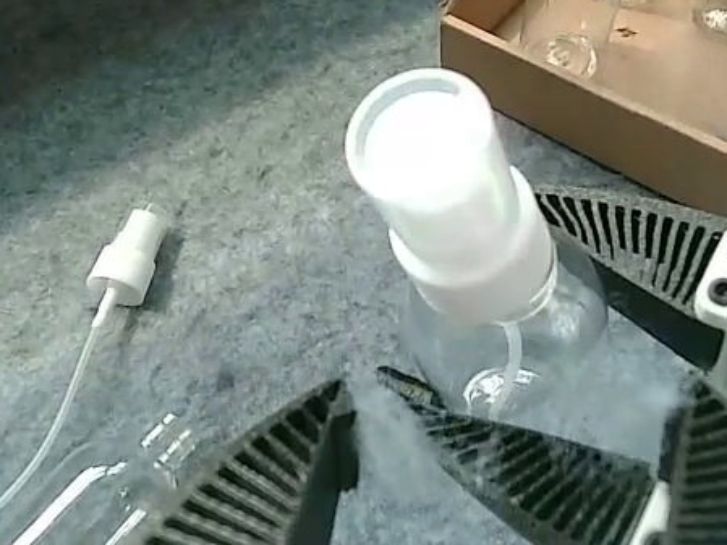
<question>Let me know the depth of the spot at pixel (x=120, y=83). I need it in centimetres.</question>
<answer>Roughly 37.7 centimeters</answer>
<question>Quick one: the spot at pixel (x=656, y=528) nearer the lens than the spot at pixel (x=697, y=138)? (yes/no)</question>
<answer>Yes</answer>
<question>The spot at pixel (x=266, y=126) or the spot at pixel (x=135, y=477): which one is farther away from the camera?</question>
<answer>The spot at pixel (x=266, y=126)</answer>
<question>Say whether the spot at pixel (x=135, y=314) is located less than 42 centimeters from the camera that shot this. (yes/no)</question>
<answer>Yes</answer>
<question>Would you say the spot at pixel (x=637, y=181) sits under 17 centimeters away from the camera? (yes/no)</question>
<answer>No</answer>
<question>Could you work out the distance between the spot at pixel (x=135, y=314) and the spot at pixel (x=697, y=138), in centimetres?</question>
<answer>Roughly 24.1 centimeters</answer>
